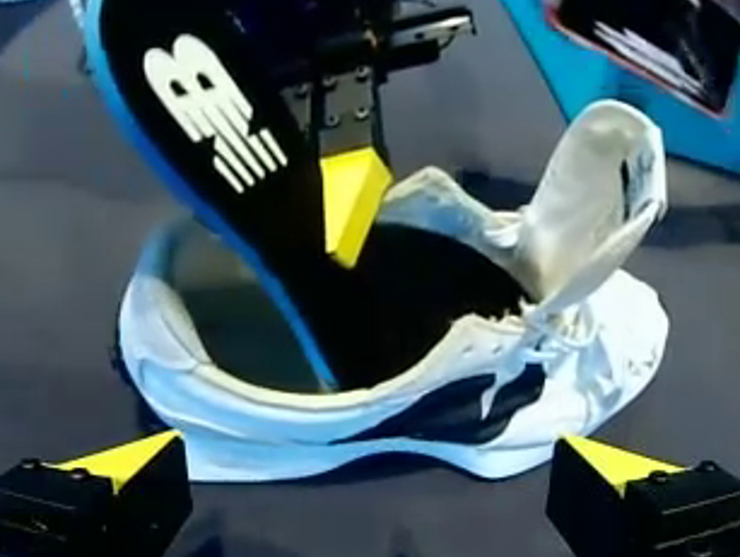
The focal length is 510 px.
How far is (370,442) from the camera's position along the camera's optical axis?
0.728ft

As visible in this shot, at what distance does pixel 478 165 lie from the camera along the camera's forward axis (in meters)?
0.384

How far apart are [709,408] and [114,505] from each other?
1.205 ft

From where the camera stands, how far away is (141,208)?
300mm

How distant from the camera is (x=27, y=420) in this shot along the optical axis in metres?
0.212

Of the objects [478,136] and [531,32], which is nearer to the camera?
[478,136]

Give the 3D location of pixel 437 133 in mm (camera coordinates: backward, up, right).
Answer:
(-397, 117, 55)

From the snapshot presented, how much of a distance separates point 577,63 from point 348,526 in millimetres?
442

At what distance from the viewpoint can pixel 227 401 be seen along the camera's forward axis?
165 millimetres

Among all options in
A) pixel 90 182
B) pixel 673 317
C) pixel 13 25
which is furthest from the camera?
pixel 13 25

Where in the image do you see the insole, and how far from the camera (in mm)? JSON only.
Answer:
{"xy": [196, 112], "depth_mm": 117}

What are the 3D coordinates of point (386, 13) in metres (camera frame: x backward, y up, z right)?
(-0.202, 0.117, 0.007)

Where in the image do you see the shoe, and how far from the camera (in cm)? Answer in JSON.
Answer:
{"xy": [410, 379], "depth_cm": 16.5}

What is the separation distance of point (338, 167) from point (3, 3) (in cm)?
56.4

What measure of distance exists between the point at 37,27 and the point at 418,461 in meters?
0.532

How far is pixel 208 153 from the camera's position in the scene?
0.120 metres

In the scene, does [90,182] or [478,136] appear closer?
[90,182]

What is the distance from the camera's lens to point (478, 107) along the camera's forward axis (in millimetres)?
432

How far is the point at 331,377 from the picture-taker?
17.3 cm
